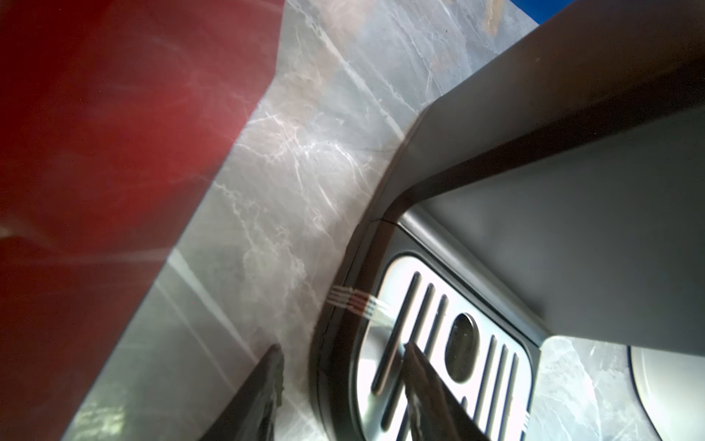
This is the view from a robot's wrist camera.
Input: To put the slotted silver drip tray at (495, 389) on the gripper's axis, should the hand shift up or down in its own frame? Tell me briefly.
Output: It's down in the gripper's frame.
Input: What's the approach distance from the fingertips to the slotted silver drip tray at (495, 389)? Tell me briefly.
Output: Something like 1.3 cm.
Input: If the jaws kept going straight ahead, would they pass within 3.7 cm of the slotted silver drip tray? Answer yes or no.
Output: no
